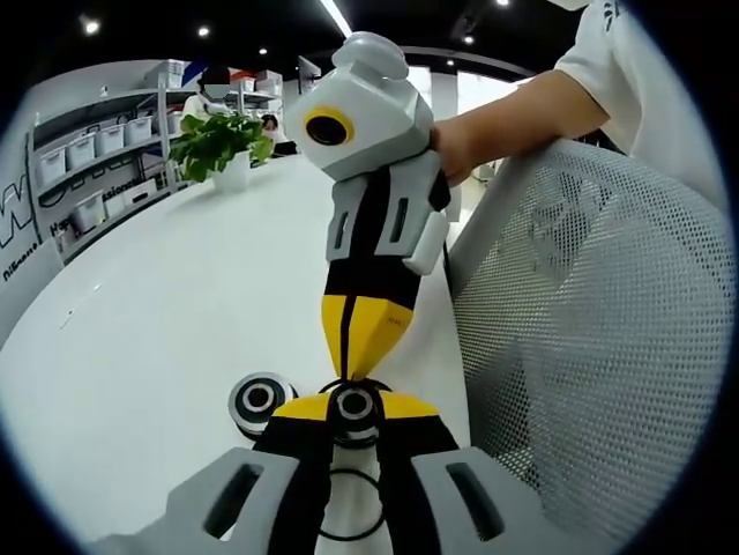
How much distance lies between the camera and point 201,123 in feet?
1.84

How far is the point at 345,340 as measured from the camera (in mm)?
131

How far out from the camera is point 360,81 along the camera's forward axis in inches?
3.51

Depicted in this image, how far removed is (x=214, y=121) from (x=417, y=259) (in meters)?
0.83

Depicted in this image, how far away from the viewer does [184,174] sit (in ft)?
1.95

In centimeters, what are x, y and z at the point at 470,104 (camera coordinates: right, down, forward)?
(246.4, -411.5, 418.0)

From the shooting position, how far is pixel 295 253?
304mm

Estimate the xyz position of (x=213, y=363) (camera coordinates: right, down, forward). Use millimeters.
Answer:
(-120, 65, 161)

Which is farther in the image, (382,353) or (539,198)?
(539,198)

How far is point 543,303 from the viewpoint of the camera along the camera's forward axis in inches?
5.99

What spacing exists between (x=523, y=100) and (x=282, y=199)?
0.52 meters

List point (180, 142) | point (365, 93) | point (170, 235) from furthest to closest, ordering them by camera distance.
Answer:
point (180, 142)
point (170, 235)
point (365, 93)

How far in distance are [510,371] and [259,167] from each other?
145.7 centimetres

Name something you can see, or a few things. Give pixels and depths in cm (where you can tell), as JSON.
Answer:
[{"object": "loose black ring", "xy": [348, 518]}, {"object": "small metal wheel", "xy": [355, 409], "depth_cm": 12.0}, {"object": "thin black rubber ring", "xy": [335, 382]}]

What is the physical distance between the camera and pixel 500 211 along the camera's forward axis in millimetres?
226

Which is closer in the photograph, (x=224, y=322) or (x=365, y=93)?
(x=365, y=93)

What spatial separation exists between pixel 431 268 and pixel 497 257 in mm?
140

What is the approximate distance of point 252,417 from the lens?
0.11 meters
